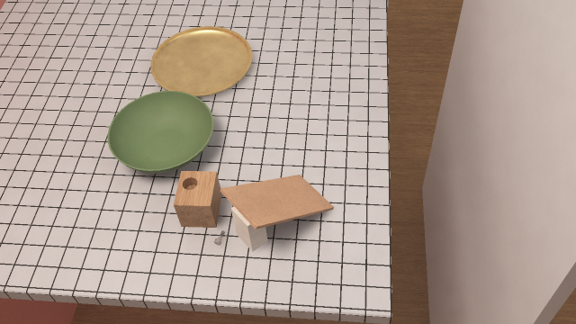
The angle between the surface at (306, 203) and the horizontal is 33°.
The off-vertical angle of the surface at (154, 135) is 88°.
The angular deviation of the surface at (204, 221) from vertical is 0°.
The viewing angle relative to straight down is 38°.
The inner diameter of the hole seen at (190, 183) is 25 mm.
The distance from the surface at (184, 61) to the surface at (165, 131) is 196 mm.
